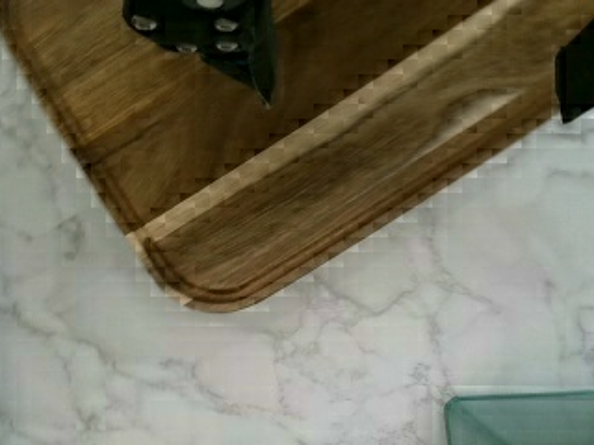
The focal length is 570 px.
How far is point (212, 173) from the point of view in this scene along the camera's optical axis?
40.4cm

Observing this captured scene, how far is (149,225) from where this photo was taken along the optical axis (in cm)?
40.2

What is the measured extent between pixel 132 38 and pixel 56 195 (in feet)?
0.419

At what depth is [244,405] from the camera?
404mm

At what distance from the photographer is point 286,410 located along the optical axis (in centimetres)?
40.2

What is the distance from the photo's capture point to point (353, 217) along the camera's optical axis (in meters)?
0.400

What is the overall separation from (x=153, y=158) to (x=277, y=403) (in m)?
0.194

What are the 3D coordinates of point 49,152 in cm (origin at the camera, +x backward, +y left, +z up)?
(-42.5, 18.3, 5.1)

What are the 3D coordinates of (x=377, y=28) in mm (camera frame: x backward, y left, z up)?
(-401, -57, 136)

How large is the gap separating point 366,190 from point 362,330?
3.91 inches

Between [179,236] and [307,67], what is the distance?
0.149 meters

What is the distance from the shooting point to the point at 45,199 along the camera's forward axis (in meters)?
0.422

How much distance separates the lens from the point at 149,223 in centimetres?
40.3

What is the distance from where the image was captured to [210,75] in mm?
408

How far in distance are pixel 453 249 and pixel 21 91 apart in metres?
0.338

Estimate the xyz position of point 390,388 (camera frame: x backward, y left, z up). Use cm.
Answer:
(-40.0, -6.5, -11.5)

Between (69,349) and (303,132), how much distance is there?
0.228 metres

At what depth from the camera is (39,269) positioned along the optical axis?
41.9cm
